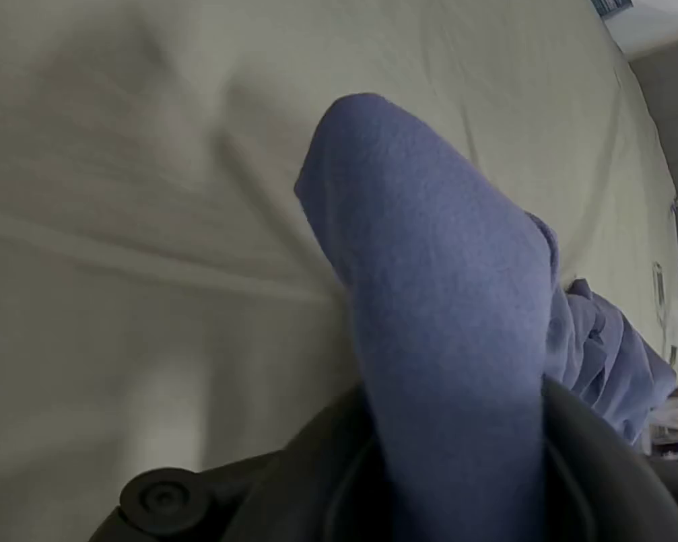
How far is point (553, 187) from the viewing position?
13.15 inches

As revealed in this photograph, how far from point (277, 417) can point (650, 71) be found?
1.552 metres

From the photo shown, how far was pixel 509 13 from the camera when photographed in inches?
12.63

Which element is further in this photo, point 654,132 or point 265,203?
point 654,132

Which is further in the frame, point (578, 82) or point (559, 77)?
point (578, 82)

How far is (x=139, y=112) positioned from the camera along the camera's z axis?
0.388 ft

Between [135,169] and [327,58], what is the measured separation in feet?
0.346

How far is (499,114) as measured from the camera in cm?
27.8

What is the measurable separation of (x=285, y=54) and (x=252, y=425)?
0.152 meters

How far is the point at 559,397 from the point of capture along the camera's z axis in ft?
0.238

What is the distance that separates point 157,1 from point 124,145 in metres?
0.058

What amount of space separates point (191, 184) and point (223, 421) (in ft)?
0.274

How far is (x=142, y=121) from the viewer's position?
119mm

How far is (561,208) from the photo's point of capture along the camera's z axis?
0.345 m

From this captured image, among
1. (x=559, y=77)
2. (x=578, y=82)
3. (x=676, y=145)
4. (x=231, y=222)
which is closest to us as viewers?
(x=231, y=222)

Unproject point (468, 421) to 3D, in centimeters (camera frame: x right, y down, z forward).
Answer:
(2.3, 3.0, 6.9)

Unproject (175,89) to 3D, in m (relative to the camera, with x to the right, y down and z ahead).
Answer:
(-0.064, -0.060, 0.125)

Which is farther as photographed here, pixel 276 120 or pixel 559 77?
pixel 559 77

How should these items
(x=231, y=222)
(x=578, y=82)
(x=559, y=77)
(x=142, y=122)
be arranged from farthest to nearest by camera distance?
(x=578, y=82) → (x=559, y=77) → (x=231, y=222) → (x=142, y=122)

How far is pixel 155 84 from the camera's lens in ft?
0.395

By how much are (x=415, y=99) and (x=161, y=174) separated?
153 millimetres

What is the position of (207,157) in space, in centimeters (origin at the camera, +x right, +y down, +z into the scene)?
(-5.0, -3.8, 13.4)

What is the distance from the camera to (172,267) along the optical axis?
0.419 ft
